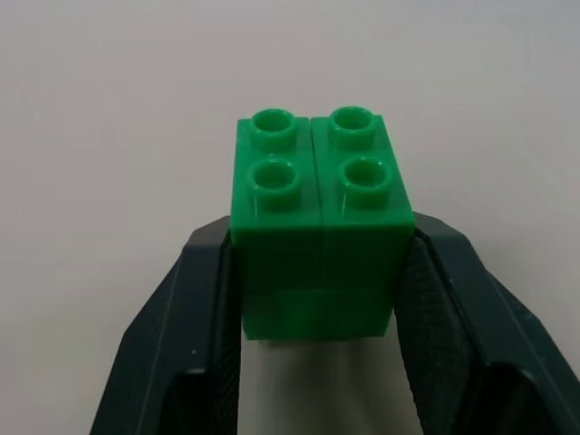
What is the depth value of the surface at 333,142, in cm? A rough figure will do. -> 9 cm
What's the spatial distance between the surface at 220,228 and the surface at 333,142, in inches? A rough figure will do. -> 1 in
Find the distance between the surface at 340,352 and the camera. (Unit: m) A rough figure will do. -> 0.10 m
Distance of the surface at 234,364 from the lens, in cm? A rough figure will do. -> 8 cm
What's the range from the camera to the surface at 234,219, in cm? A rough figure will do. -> 8 cm
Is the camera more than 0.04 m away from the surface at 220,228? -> yes
